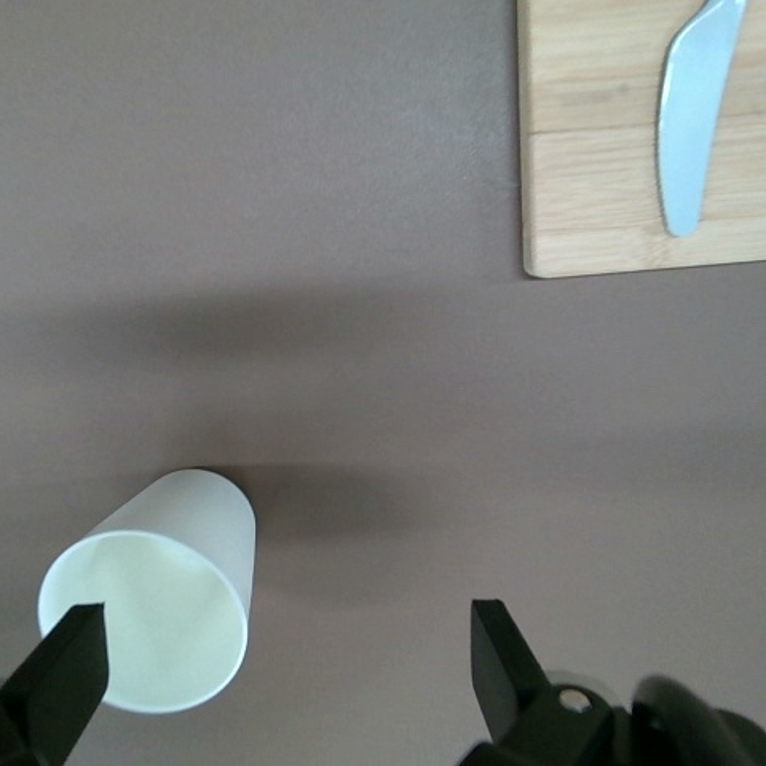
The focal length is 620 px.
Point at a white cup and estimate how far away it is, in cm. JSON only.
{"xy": [168, 565], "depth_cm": 28.9}
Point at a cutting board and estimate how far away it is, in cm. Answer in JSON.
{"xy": [592, 55], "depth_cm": 22.9}
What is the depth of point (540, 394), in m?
0.274
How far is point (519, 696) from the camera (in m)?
0.112
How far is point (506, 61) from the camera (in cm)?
24.0
